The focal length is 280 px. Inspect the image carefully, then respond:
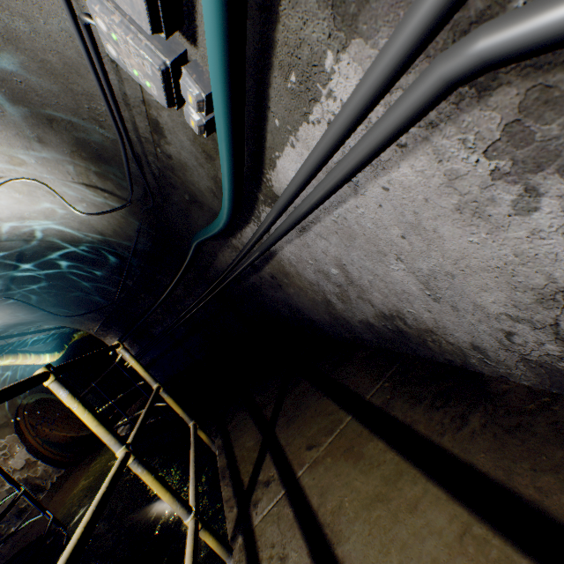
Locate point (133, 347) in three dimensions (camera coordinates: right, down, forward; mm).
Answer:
(-3567, 1577, 6773)

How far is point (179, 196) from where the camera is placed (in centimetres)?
284

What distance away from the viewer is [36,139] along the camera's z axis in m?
2.70

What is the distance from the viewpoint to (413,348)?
1602mm

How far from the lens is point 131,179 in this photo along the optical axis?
2734 mm

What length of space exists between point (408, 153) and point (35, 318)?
28.3 ft

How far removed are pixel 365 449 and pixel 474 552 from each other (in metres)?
0.57

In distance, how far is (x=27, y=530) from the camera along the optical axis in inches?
288

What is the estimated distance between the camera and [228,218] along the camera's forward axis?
2.00 meters

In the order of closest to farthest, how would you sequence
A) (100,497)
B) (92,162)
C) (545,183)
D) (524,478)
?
(545,183), (524,478), (100,497), (92,162)

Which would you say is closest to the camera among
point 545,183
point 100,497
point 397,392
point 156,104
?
point 545,183

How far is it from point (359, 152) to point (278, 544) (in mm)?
1593

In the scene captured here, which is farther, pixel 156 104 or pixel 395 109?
pixel 156 104

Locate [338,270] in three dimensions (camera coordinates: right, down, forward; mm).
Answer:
(332, -64, 1649)

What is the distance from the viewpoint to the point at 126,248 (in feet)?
15.6

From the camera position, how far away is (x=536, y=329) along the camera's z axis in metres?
0.86

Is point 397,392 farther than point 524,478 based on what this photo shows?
Yes

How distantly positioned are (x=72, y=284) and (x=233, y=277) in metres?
4.69

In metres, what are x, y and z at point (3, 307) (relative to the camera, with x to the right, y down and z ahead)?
(-5.76, 0.52, 5.82)

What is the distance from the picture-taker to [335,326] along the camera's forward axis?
7.69 feet

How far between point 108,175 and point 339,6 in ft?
10.6

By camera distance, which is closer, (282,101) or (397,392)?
(282,101)

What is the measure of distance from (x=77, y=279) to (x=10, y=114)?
3936 mm
